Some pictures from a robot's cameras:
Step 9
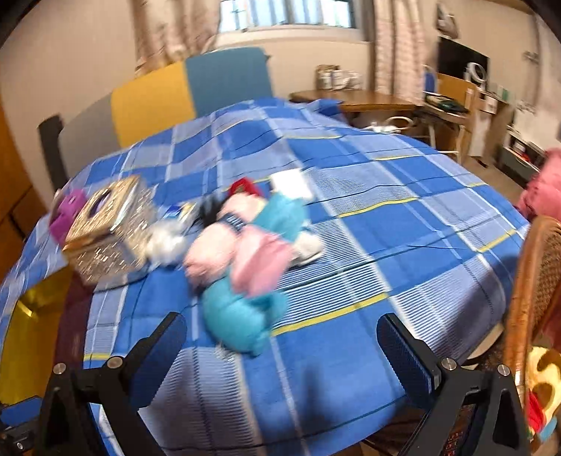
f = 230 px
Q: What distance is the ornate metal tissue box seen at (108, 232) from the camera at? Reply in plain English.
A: The range from the camera to the ornate metal tissue box seen at (108, 232) is 22.7 cm.
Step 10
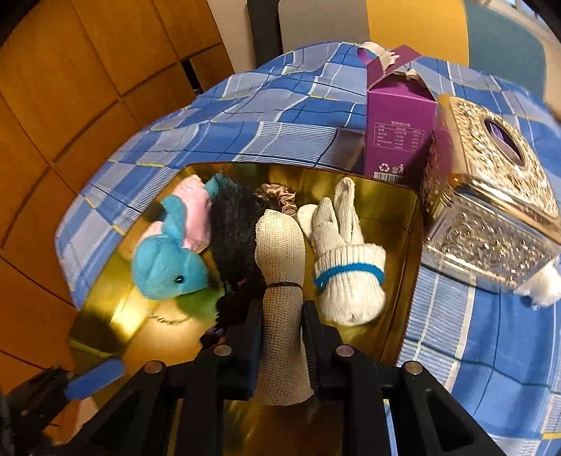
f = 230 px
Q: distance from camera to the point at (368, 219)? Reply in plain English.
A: The z-distance from the camera to the point at (368, 219) is 20.7 cm.
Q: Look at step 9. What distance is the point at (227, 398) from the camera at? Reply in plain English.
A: From the lens, the point at (227, 398) is about 15.9 cm away.
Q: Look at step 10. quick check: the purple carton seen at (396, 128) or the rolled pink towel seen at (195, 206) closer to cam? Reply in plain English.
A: When the purple carton seen at (396, 128) and the rolled pink towel seen at (195, 206) are compared by distance to the camera, the closer is the purple carton.
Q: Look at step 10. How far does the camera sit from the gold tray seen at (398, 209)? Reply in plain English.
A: The distance from the camera to the gold tray seen at (398, 209) is 17.9 cm.
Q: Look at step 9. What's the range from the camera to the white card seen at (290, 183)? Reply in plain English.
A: The z-distance from the camera to the white card seen at (290, 183) is 40.1 cm.
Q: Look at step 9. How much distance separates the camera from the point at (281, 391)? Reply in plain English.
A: From where the picture was taken, the point at (281, 391) is about 16.4 cm away.
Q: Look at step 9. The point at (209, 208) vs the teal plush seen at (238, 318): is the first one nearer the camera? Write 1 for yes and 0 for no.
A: 0
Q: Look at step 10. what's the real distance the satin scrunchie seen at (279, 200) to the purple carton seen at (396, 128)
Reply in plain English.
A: Between the satin scrunchie seen at (279, 200) and the purple carton seen at (396, 128), the distance is 12.8 cm.
